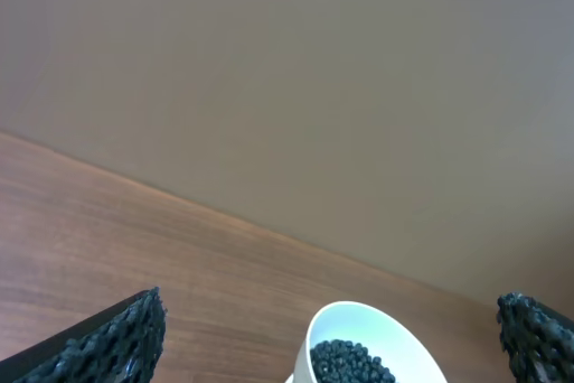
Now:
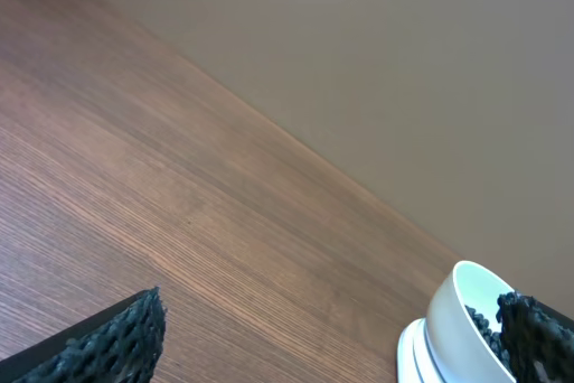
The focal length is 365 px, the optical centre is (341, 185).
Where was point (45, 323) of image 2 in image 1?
out of view
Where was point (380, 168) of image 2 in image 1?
[247, 198]
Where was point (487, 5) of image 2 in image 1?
[311, 16]
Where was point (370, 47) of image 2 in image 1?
[198, 78]
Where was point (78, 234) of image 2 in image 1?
out of view
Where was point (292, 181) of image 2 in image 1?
[136, 251]
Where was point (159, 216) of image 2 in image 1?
out of view
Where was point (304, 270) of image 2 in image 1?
hidden
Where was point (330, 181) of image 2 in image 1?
[190, 231]
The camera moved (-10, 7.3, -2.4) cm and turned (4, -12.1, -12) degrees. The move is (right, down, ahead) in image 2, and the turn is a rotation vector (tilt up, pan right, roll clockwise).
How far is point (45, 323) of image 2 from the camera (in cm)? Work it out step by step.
In image 1: out of view, so can't triangulate
Estimated depth: about 20.4 cm
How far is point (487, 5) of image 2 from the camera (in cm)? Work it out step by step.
In image 1: (311, 16)
Lens distortion: small
Corrected for the turn = (311, 16) rotated by (-4, 12.1, 12) degrees = (420, 49)
Shift in x = 420 - 487 = -67 px
Pixels from centre = 420 - 341 = 79 px
Depth = (focal length * move right - pixels from centre * move ahead) / shift = (365 * (-10) - 79 * (-2.4)) / (-67) = (-3650 - (-189.6)) / (-67) = -3460.4 / (-67) = 51.6 cm
